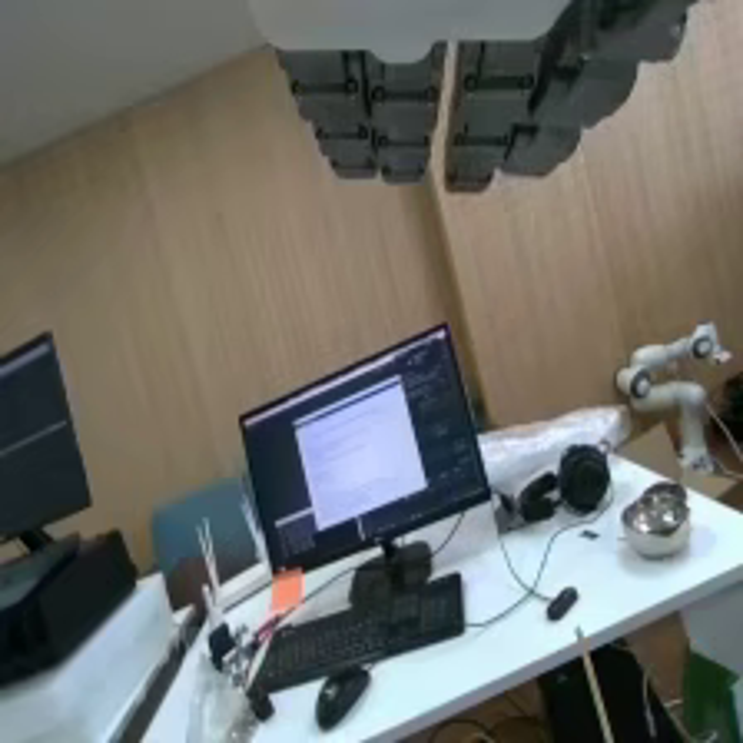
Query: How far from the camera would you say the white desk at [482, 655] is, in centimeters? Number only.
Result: 75.0
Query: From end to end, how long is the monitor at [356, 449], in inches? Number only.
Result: 21.1
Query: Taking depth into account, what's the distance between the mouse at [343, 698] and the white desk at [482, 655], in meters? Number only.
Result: 0.238
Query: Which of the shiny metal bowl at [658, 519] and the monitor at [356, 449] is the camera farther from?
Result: monitor
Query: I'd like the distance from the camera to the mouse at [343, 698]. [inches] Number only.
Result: 29.7
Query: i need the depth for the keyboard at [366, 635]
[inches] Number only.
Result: 35.3
